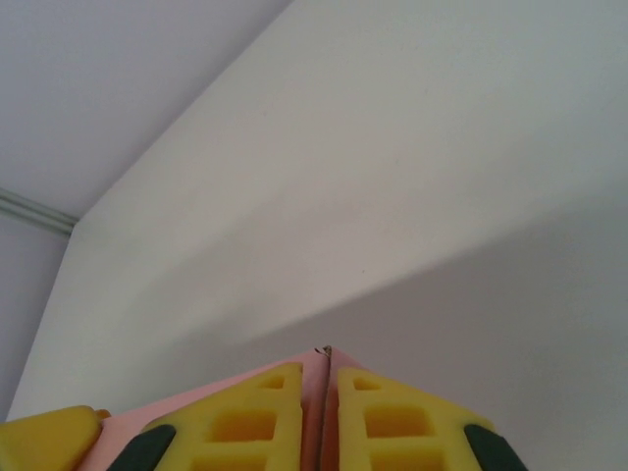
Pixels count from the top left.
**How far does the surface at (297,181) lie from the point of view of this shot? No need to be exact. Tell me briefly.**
Around 309 millimetres.

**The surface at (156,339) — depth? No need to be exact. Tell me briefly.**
368 millimetres, roughly.

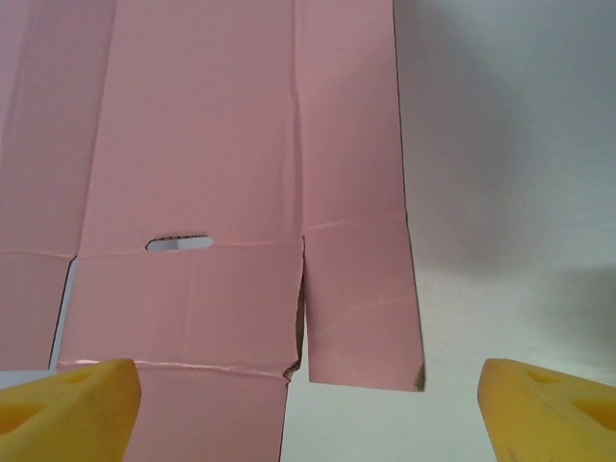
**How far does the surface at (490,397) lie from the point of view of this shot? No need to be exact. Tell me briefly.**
Around 90 millimetres.

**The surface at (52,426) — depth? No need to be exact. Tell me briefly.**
63 millimetres, roughly.

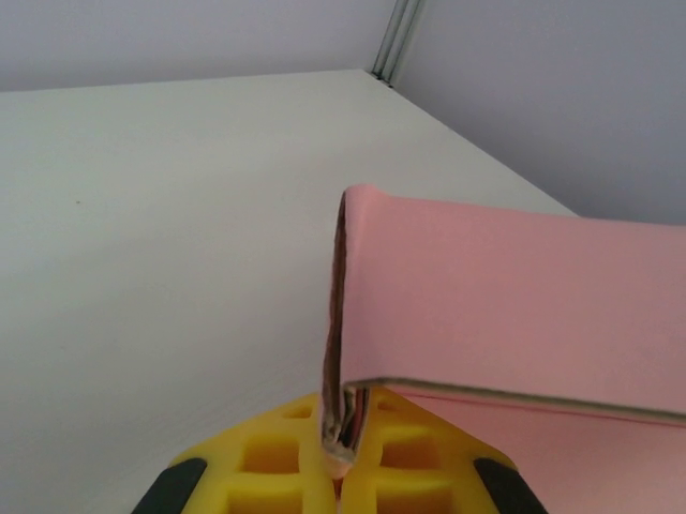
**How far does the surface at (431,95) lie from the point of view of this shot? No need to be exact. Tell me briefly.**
Around 748 millimetres.

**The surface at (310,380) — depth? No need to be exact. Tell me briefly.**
268 millimetres, roughly.

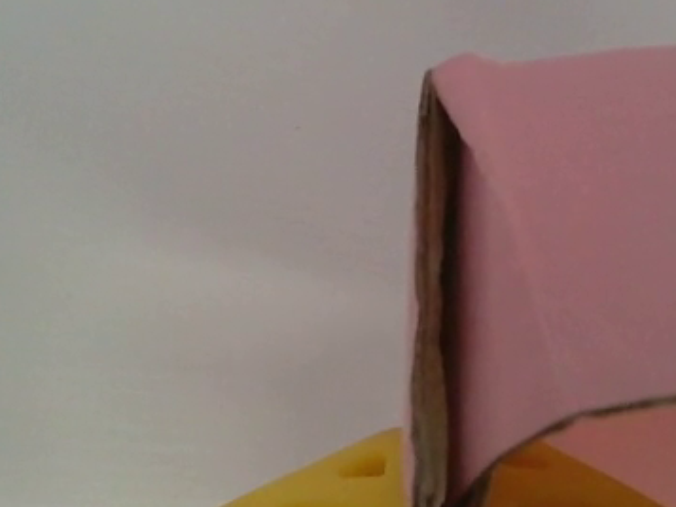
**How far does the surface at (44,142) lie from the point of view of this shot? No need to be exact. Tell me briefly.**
Around 260 millimetres.

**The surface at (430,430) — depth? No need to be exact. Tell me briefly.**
70 millimetres, roughly.

